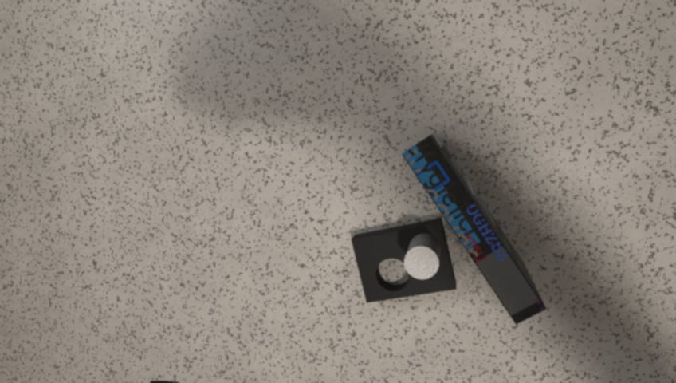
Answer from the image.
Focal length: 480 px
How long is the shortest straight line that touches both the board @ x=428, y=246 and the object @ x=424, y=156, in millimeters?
15

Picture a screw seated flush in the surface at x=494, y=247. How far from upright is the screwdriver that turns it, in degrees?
0

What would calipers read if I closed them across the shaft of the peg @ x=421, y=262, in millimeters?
27

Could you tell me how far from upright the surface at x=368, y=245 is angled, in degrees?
90

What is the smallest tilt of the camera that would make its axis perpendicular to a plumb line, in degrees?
74

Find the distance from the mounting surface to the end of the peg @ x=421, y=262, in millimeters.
45

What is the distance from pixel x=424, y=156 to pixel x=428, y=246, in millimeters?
90

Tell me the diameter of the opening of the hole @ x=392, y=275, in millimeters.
31

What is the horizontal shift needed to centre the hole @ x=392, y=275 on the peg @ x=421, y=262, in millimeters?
38

